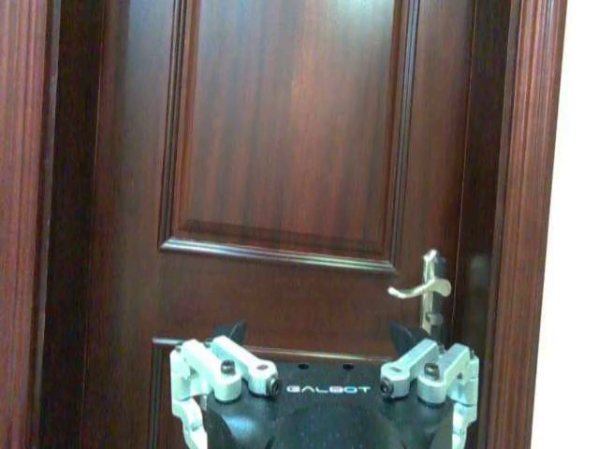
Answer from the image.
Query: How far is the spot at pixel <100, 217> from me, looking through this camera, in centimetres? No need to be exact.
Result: 54 centimetres.
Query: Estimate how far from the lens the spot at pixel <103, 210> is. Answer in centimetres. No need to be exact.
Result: 54 centimetres.
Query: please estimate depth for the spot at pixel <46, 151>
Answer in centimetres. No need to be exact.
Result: 44 centimetres.
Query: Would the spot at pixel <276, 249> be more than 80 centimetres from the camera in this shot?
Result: No.
